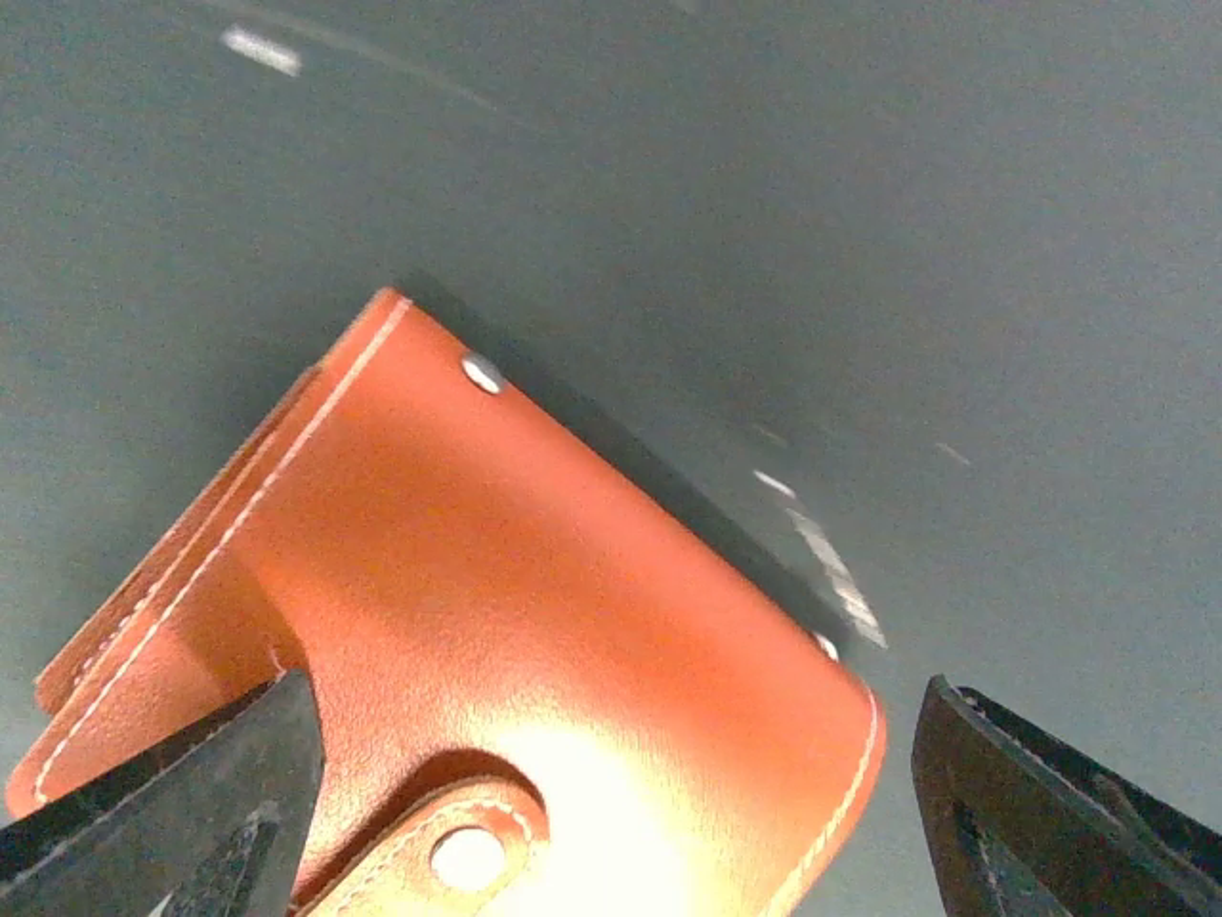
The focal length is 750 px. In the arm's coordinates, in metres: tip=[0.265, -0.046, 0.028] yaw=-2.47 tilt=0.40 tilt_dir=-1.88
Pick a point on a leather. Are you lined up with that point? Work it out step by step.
Leather: at (489, 606)
Going straight down, the gripper lands at: (606, 706)
Gap right in the picture: about -0.014 m
Gap up in the picture: about 0.013 m
Picture right, in the arm's axes = (cos(yaw), sin(yaw)) = (cos(-2.47), sin(-2.47)) = (-0.783, -0.622)
Picture up, in the arm's axes = (-sin(yaw), cos(yaw)) = (0.622, -0.783)
Move = gap right * picture right + gap up * picture up = -0.014 * (-0.783, -0.622) + 0.013 * (0.622, -0.783) = (0.019, -0.001) m
Target = tip + move = (0.265, -0.046) + (0.019, -0.001) = (0.284, -0.047) m
Length of the move = sqrt(0.019^2 + (-0.001)^2) = 0.019 m
Lined up (within 0.02 m)? 0.019 < 0.02, so yes
